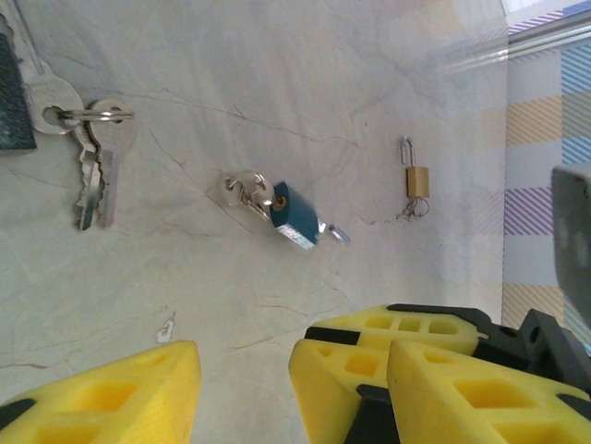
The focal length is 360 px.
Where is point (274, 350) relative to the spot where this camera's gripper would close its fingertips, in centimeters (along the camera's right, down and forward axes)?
(-0.8, 2.5, 7.8)

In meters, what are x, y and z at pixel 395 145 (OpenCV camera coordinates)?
(0.081, -0.059, 0.277)

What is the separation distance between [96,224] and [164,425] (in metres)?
0.067

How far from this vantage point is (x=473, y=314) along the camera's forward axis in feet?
0.452

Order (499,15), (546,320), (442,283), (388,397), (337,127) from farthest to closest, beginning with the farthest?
(499,15), (442,283), (337,127), (546,320), (388,397)

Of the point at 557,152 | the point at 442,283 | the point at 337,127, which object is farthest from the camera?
the point at 557,152

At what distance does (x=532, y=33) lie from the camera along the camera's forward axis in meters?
0.681

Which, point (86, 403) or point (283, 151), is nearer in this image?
point (86, 403)

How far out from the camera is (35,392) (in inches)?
2.58

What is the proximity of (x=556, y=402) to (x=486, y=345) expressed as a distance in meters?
0.066

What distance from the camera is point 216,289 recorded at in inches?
5.75

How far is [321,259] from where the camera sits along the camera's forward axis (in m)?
0.201

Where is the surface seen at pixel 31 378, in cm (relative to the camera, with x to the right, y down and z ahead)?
(-7.0, 4.2, 9.8)

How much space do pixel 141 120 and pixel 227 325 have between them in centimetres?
8.5

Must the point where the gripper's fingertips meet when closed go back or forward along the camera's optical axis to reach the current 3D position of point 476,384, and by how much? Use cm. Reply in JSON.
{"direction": "back", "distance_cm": 2.3}

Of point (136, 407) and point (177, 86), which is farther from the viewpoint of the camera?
point (177, 86)

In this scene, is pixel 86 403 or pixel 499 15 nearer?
pixel 86 403

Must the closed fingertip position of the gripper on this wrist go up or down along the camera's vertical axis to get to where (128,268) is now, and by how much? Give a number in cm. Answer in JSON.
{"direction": "up", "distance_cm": 2.0}

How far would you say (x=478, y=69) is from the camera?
483mm

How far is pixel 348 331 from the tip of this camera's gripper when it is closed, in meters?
0.049

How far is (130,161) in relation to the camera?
0.120 metres

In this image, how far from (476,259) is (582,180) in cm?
39.8

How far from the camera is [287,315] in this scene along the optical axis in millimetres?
178

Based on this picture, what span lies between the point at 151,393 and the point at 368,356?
75 millimetres

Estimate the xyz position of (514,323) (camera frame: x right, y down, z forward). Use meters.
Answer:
(0.391, 0.174, 0.625)

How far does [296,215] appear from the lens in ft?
0.541

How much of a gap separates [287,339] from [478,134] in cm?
42.8
